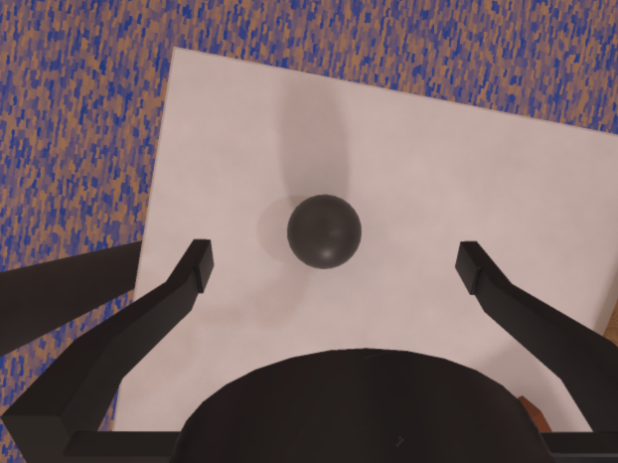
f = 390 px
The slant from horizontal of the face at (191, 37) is 0°.
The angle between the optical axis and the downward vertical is 4°.
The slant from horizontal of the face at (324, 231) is 7°.
